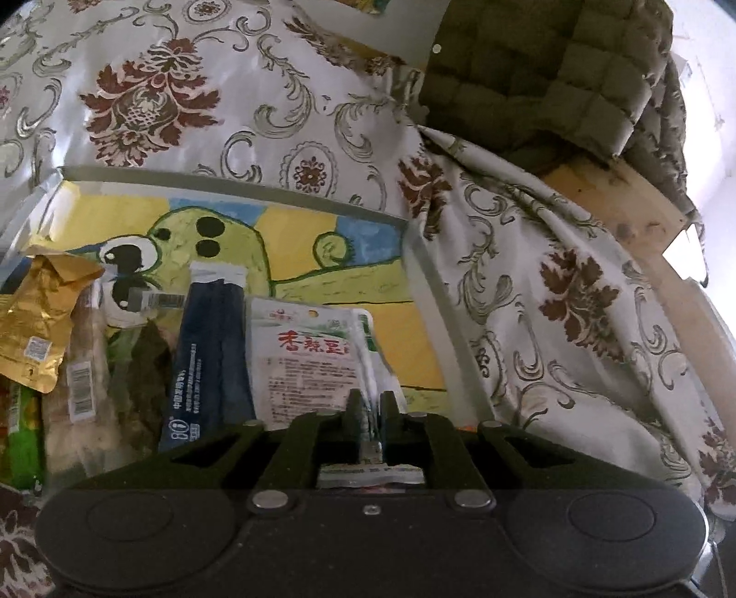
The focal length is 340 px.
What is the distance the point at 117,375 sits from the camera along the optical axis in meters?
0.129

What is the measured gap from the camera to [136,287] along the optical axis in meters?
0.197

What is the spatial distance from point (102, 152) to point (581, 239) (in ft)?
1.700

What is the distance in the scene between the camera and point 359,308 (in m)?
0.276

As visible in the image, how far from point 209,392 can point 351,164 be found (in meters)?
0.301

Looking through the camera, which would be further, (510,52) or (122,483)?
(510,52)

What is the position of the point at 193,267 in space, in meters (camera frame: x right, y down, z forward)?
(-0.133, -0.037, 0.231)

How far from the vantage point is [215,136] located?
0.281 meters

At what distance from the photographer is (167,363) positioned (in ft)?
0.513

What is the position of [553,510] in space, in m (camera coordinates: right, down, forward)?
(0.034, 0.036, 0.050)

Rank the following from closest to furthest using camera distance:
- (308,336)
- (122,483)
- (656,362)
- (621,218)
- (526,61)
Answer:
(122,483) → (308,336) → (656,362) → (621,218) → (526,61)

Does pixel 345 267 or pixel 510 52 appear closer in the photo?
pixel 345 267

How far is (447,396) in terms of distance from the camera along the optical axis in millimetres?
249

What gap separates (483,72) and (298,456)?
25.04 inches

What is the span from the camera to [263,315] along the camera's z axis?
225 mm

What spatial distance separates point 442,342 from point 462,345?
0.019 metres

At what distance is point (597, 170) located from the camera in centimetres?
40.6
